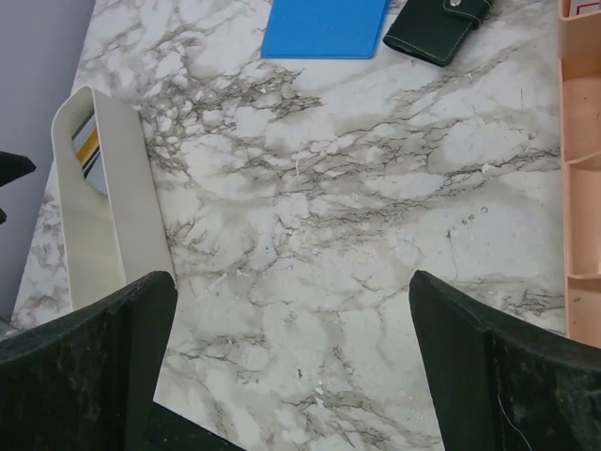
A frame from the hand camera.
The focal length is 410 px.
What depth does the camera see the spot at pixel 380,225 at? Answer in cm. Approx. 38.7 centimetres.
What depth does the camera see the spot at pixel 499,94 at? Answer in cm. Approx. 35.3 centimetres.
What depth does the camera see the spot at pixel 554,31 at? Answer in cm. Approx. 33.9 centimetres.
What depth does the camera see the spot at pixel 396,148 at? Answer in cm. Approx. 39.4 centimetres.
